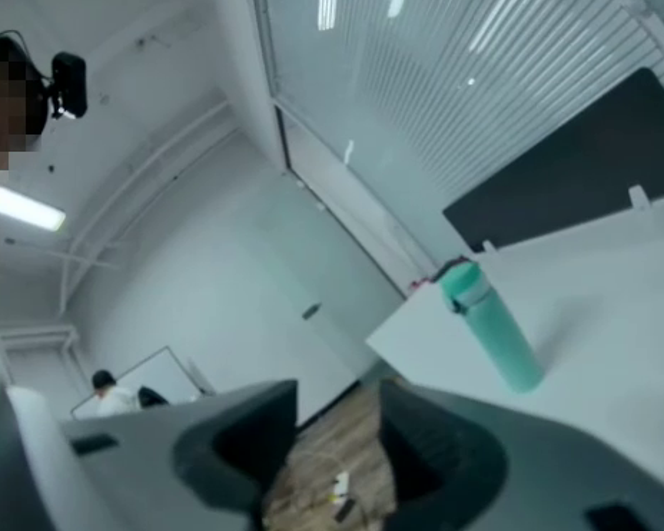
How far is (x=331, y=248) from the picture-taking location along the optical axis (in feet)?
7.250

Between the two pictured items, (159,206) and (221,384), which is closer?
(221,384)

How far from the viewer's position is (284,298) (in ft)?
7.820

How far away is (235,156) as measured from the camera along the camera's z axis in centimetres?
263.7

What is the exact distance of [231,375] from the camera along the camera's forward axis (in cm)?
220.3

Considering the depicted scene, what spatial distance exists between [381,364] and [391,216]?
1.551 metres

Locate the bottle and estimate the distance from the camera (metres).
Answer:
(492,325), 0.239 metres

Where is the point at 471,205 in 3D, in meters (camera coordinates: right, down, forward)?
(0.511, -0.227, 0.700)

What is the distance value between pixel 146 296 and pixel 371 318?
2.851 meters

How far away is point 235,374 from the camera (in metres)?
2.210

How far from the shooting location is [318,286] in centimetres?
215.3

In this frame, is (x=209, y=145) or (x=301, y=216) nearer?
(x=301, y=216)

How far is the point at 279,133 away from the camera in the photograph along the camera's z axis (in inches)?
68.05

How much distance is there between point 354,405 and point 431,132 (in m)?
2.301

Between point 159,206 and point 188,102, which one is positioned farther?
point 159,206

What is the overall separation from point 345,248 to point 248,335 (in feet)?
4.858

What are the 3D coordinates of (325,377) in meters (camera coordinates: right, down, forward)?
(-0.075, 1.276, 2.264)

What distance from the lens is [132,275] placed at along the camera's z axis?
91.30 inches
